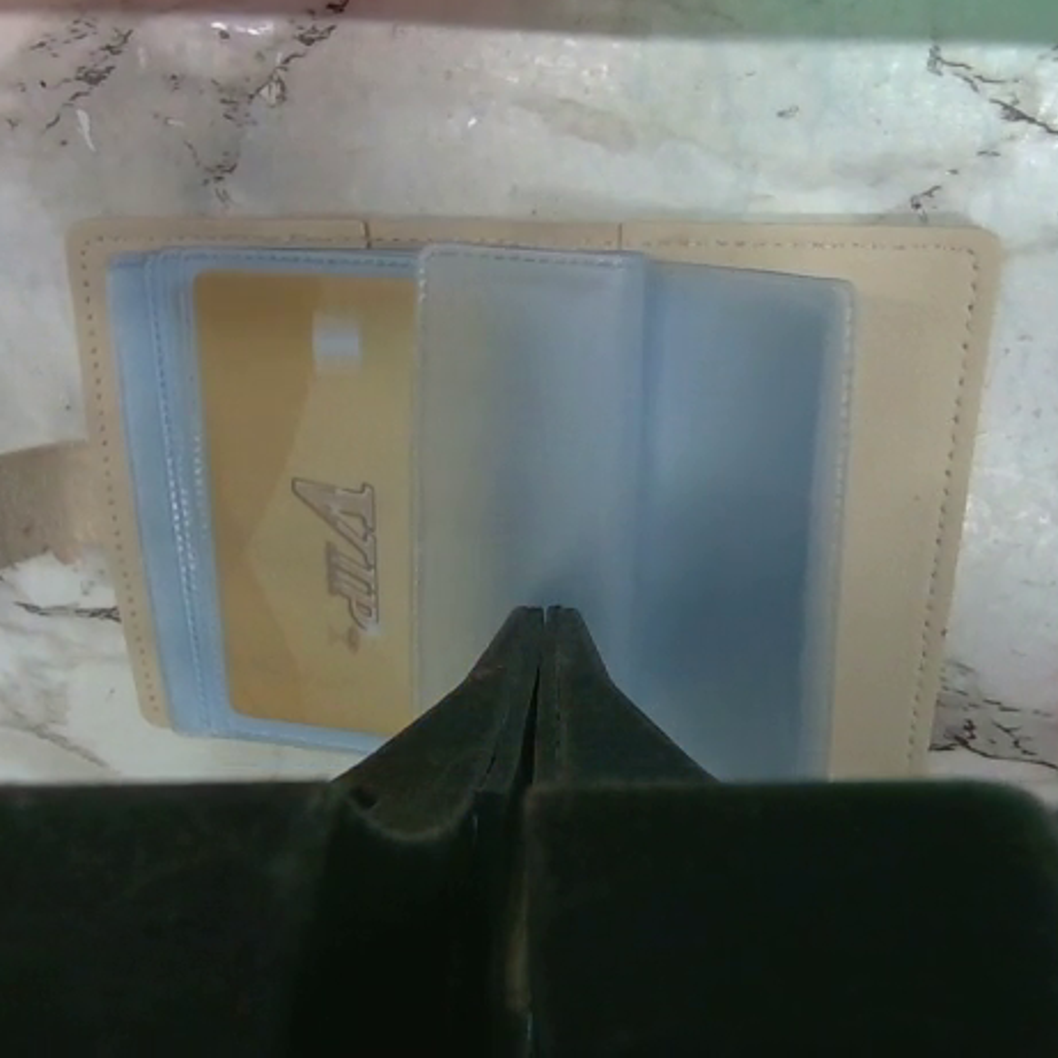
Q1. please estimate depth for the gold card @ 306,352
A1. 16 cm

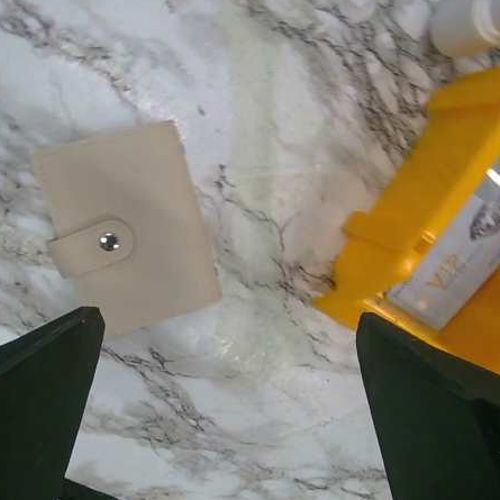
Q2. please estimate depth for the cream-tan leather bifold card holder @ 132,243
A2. 23 cm

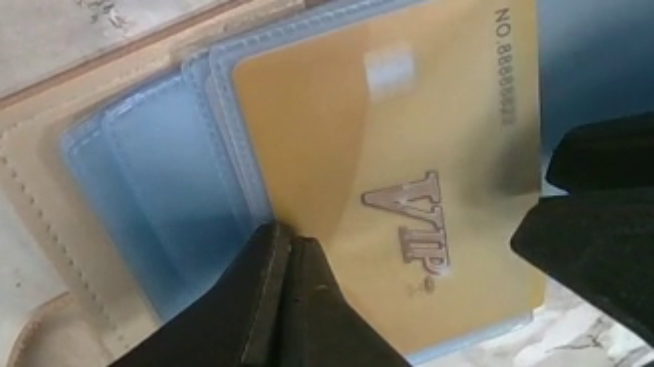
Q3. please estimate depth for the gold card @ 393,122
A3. 14 cm

